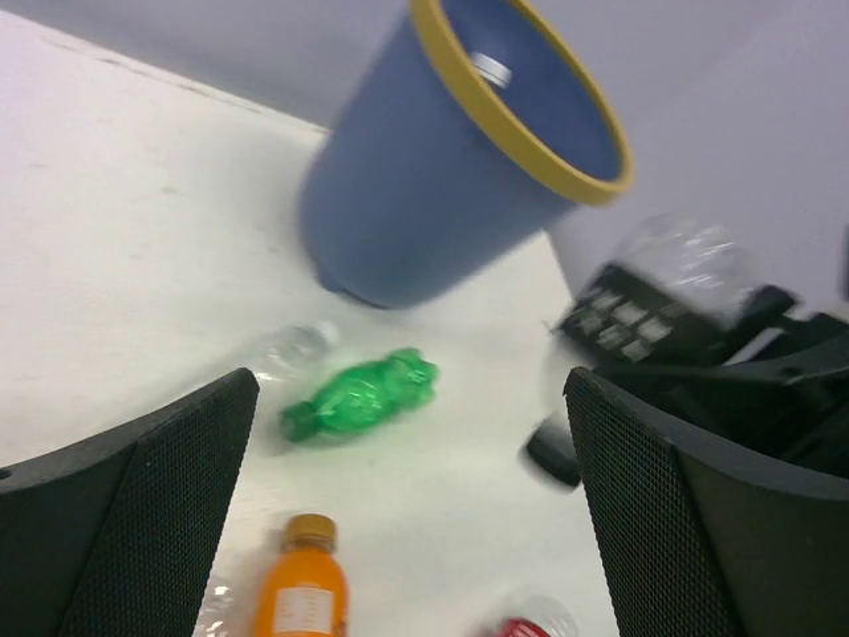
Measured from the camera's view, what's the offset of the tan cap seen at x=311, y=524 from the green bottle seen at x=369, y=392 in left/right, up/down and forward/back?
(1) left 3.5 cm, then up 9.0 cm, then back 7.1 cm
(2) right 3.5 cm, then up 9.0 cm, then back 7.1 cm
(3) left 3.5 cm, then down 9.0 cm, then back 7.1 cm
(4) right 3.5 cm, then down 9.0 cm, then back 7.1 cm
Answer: 3
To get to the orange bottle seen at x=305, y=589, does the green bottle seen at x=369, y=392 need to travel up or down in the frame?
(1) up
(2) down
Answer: 2
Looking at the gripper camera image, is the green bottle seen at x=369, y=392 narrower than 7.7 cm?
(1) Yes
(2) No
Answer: 1
